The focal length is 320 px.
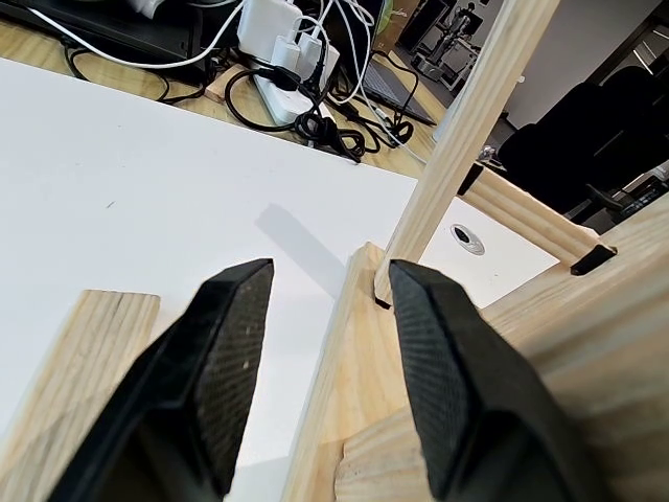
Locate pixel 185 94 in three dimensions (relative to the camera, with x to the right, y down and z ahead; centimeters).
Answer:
(-16.9, -19.0, 36.9)

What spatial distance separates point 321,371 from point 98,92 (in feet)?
1.050

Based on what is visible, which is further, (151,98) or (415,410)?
(151,98)

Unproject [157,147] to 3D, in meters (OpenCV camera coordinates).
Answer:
(-0.154, -0.098, 0.281)

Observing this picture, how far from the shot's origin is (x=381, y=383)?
0.207m

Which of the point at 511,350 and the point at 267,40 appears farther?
the point at 267,40

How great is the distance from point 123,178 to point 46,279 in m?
0.100

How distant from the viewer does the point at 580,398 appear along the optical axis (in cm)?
6.4

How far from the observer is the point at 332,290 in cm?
26.9

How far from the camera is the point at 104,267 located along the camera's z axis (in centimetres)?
19.3

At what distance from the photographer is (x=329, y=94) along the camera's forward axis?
570 mm

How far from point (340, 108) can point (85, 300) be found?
527 millimetres

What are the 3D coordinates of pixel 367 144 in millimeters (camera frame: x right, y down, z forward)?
(60, -194, 539)

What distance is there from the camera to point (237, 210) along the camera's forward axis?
27.8 cm

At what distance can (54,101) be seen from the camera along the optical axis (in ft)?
0.848

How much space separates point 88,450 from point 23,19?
1.520 ft

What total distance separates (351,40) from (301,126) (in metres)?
0.230

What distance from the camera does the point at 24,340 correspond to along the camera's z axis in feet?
0.502

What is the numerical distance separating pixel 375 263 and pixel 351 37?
17.09 inches

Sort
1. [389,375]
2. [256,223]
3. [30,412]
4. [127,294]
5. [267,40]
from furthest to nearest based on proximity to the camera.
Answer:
[267,40] > [256,223] > [389,375] > [127,294] > [30,412]

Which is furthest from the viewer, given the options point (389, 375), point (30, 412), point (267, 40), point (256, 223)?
point (267, 40)

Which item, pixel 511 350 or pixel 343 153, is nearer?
pixel 511 350

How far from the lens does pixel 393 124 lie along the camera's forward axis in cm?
66.1
